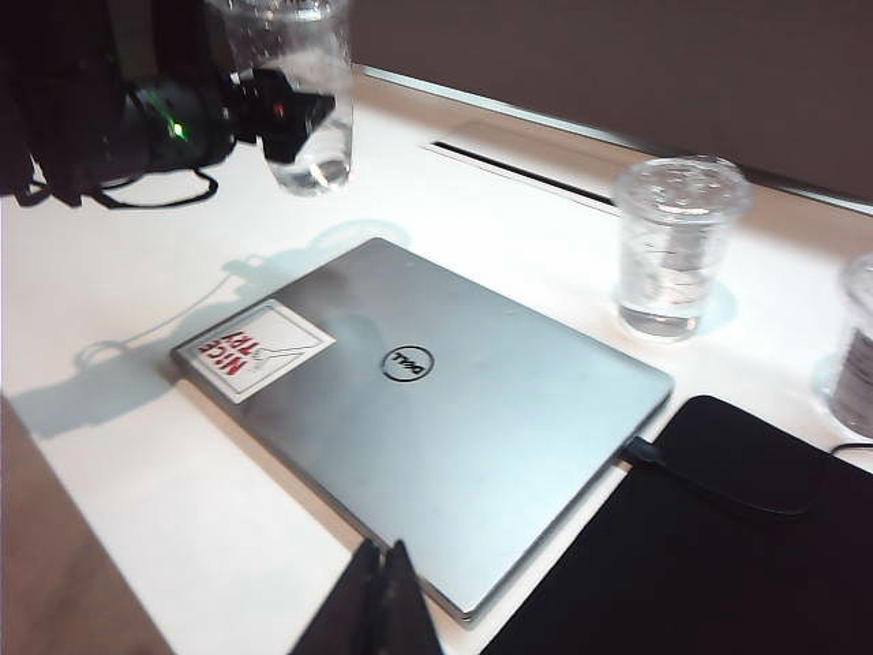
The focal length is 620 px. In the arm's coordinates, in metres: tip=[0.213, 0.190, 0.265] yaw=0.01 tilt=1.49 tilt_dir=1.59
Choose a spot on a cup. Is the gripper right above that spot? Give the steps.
Cup: at (332, 141)
Going straight down, the gripper lands: below the image
Offset right in the image ≈ -0.091 m
Offset up in the image ≈ 0.415 m
Image right, in the arm's axes = (cos(yaw), sin(yaw)) = (cos(0.01), sin(0.01)) = (1.000, 0.010)
Image up, in the arm's axes = (-sin(yaw), cos(yaw)) = (-0.010, 1.000)
Move = offset right × image right + offset up × image up = -0.091 × (1.000, 0.010) + 0.415 × (-0.010, 1.000) = (-0.095, 0.414) m
Goal = tip + move = (0.213, 0.190) + (-0.095, 0.414) = (0.118, 0.604) m
Length of the move = √((-0.095)² + 0.414²) = 0.425 m
Lined up (within 0.02 m)? 0.425 ≥ 0.02, so no
